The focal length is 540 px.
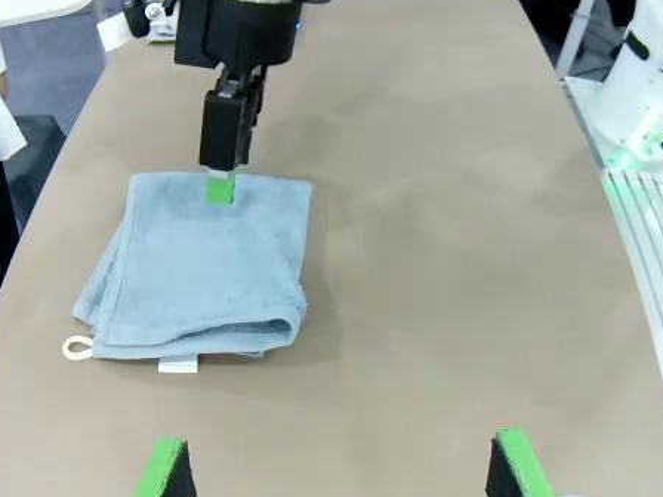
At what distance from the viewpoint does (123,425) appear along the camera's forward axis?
0.36m

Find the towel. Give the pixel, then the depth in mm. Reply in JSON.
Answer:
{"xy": [200, 268], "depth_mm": 447}

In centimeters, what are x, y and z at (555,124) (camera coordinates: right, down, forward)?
(26.7, -15.3, 59.7)

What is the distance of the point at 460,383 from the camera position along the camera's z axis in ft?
1.29

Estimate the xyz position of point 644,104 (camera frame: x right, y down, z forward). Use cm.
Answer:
(48.0, -23.4, 71.5)

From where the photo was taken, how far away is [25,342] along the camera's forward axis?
1.312 ft

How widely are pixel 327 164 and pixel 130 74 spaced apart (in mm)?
305

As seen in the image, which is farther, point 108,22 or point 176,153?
point 176,153

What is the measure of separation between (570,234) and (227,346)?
34.0 centimetres

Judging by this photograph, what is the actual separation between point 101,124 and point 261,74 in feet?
0.84

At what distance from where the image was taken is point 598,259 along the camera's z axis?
1.558 ft

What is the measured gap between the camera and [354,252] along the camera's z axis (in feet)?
1.53

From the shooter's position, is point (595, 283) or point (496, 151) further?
point (496, 151)

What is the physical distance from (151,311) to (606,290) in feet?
1.32

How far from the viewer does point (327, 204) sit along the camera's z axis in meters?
0.50

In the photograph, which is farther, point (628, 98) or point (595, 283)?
point (628, 98)

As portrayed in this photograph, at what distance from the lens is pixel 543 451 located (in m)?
0.36

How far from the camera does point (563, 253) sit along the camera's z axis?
1.563 ft
